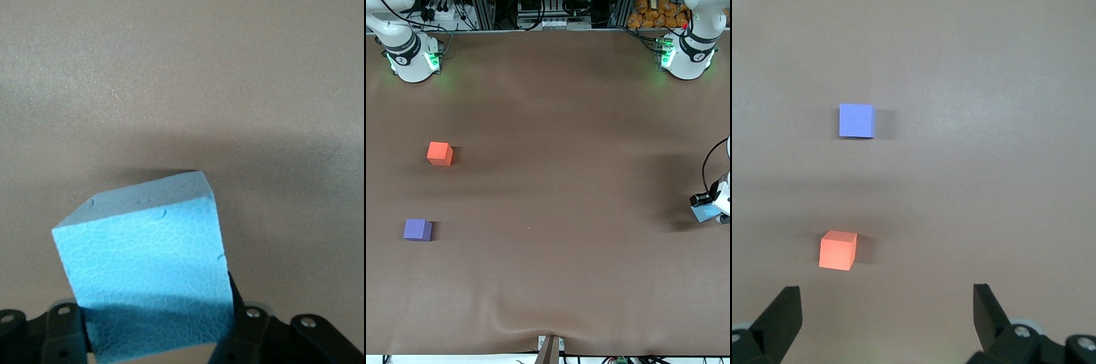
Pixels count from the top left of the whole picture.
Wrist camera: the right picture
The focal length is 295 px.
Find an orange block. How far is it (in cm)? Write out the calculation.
Position in the image: (838, 251)
Opposite edges: (836, 269), (839, 231)
Apparent span = sqrt((839 - 836)^2 + (269 - 231)^2) = 38 px
Actual span ≈ 8.0 cm
Distance = focal length * actual span / apparent span = 295 * 8.0 / 38 = 62.1 cm
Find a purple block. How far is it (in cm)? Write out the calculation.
Position in the image: (857, 120)
Opposite edges: (839, 120), (875, 120)
Apparent span = 875 - 839 = 36 px
Actual span ≈ 6.8 cm
Distance = focal length * actual span / apparent span = 295 * 6.8 / 36 = 55.7 cm
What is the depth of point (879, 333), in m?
0.680
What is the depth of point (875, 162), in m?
0.618
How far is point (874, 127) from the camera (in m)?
0.607
